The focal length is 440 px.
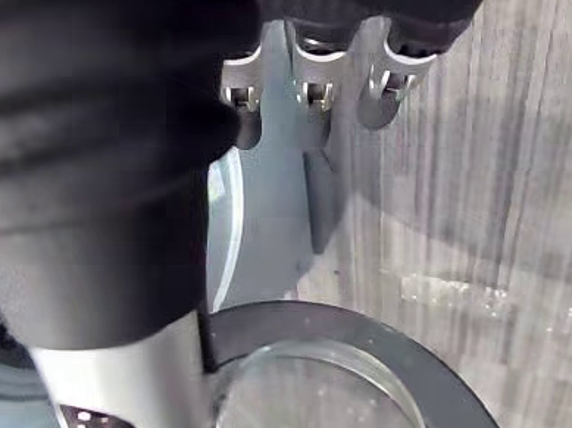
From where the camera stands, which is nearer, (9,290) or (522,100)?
(9,290)

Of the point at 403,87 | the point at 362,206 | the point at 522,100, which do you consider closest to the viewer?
the point at 403,87

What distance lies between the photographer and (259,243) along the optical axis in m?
0.723

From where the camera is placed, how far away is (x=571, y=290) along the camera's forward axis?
619mm

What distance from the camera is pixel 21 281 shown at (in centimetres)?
5.3

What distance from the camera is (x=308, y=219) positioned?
747mm

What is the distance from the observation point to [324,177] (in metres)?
0.700

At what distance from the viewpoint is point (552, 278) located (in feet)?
2.041

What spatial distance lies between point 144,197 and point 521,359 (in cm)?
77.6

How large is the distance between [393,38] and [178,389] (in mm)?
117

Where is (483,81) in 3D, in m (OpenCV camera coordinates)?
(0.228, -0.153, 0.561)

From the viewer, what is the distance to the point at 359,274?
29.58 inches

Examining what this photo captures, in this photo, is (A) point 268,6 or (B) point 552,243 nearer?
(A) point 268,6

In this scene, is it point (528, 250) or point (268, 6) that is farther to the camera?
point (528, 250)

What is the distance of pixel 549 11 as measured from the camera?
0.506 m

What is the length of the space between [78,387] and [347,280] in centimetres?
72.8

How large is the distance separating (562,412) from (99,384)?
83.6cm

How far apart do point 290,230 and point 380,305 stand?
0.199 m

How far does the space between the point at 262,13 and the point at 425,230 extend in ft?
2.108

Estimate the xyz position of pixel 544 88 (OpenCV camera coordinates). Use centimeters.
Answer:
(28.5, -13.7, 53.8)

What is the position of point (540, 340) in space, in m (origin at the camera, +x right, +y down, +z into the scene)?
(0.368, 0.185, 0.667)

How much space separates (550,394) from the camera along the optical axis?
697 mm

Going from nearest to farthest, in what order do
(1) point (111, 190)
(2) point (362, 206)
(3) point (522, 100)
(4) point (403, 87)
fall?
(1) point (111, 190) → (4) point (403, 87) → (3) point (522, 100) → (2) point (362, 206)
